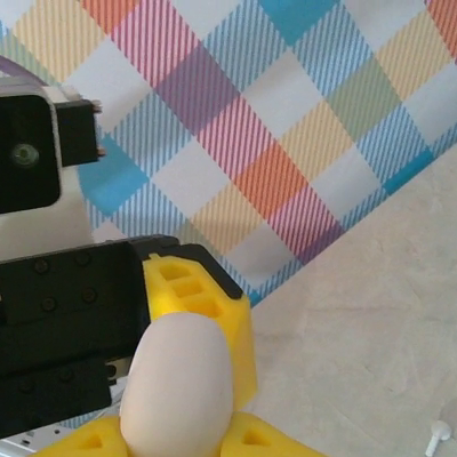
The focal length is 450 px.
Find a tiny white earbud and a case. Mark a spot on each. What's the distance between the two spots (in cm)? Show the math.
Tiny white earbud: pixel (437, 437), depth ~ 37.7 cm
Case: pixel (177, 366), depth ~ 8.4 cm
Gap across the image ~ 25.7 cm
Depth gap = 37.7 - 8.4 = 29.3 cm
Straight-line distance = sqrt(gap across the image**2 + depth gap**2) = sqrt(25.7**2 + 29.3**2) = 39.0 cm
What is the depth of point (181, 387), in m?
0.081
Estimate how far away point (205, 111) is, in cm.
63.1
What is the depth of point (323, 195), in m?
0.707
